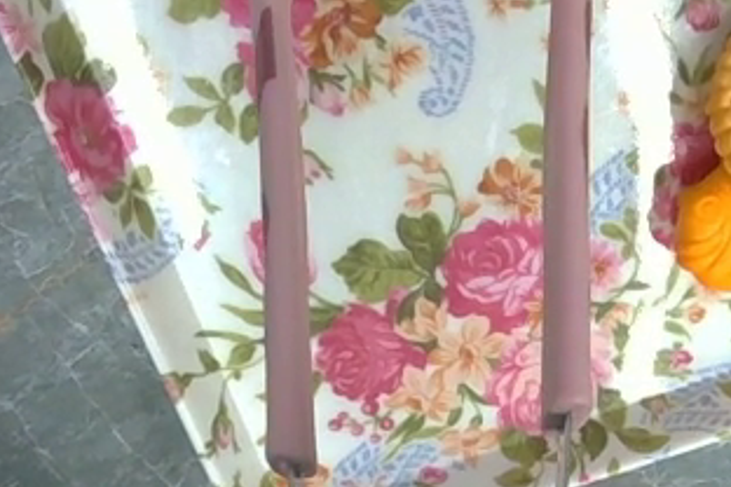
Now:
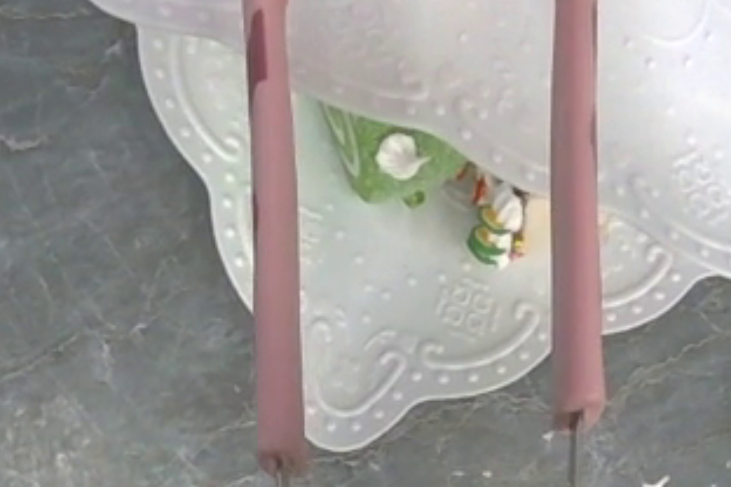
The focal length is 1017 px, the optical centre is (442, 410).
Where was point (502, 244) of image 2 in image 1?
out of view
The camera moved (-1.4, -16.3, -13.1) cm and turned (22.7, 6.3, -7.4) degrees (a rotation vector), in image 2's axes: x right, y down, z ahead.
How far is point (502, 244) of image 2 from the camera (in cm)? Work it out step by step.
Same point in image 1: out of view, so can't triangulate
Depth by eye ≈ 32.9 cm
